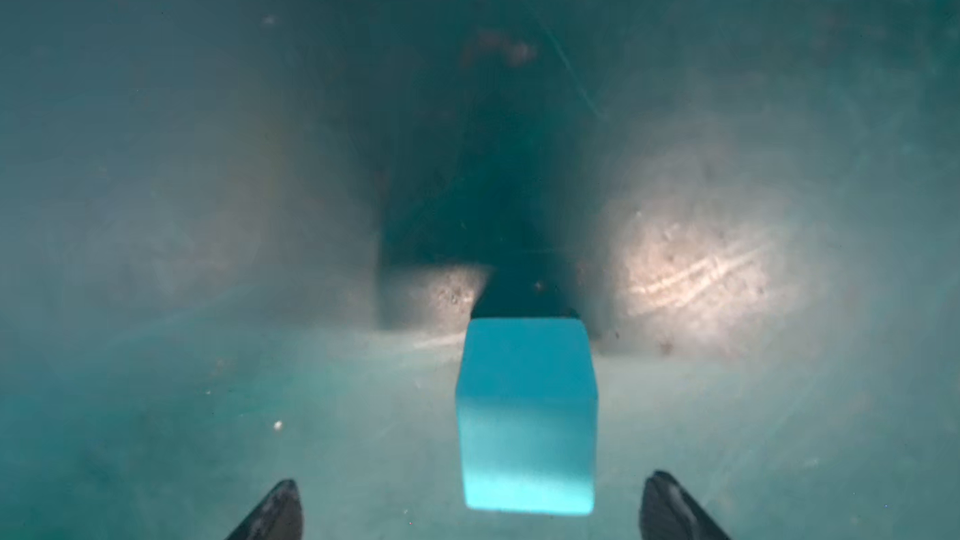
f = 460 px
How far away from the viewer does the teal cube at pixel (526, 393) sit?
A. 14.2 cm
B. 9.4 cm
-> B
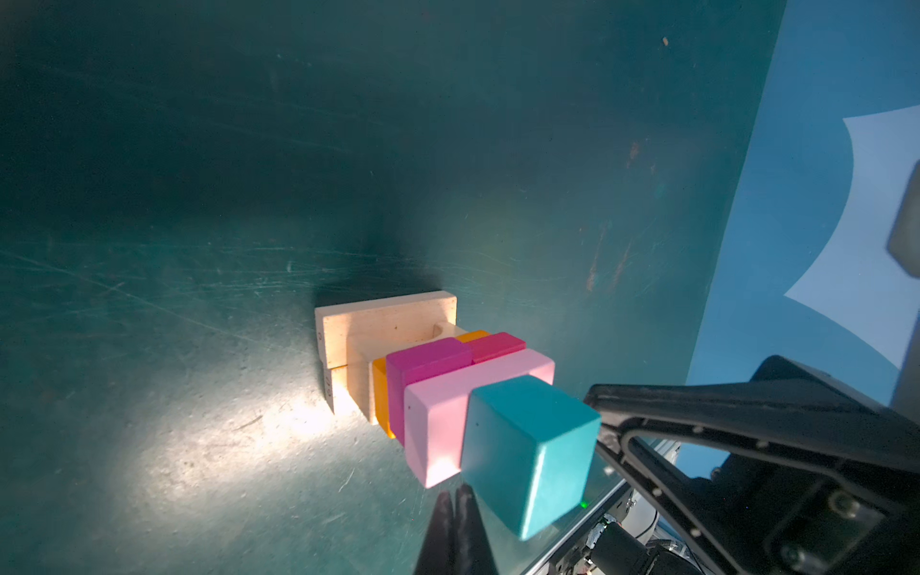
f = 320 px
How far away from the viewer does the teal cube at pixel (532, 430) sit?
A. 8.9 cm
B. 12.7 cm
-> A
